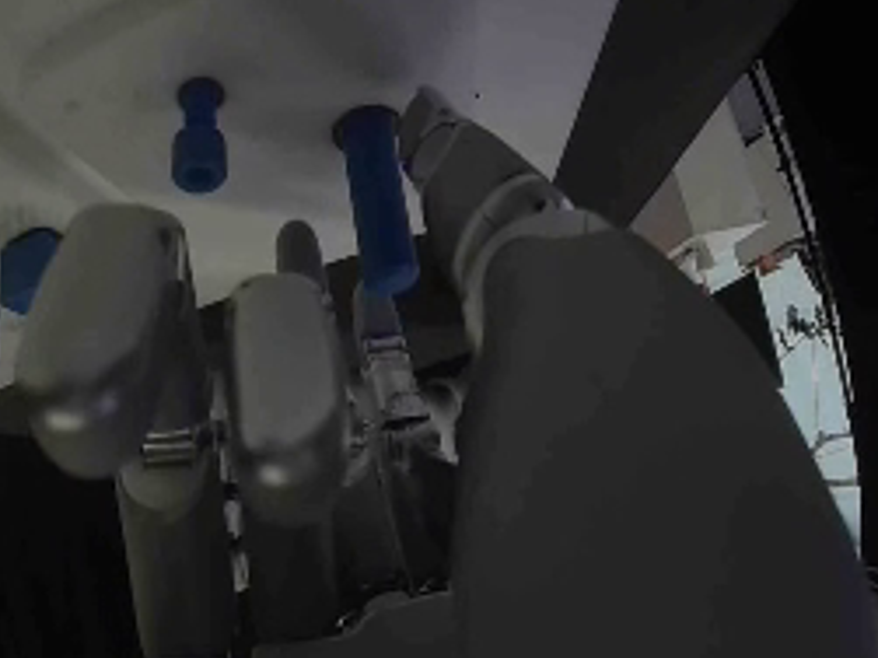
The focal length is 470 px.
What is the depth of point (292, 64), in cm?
10.7
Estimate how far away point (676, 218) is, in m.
1.61
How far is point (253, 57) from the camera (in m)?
0.10
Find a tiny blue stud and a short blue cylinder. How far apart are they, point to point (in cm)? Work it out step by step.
Tiny blue stud: at (197, 152), depth ≈ 9.4 cm
Short blue cylinder: at (365, 138), depth ≈ 12.8 cm
Offset across the image ≈ 3.3 cm
Depth offset = 12.8 − 9.4 = 3.4 cm
Total distance = √(offset across the image² + depth offset²) = √(3.3² + 3.4²) = 4.7 cm
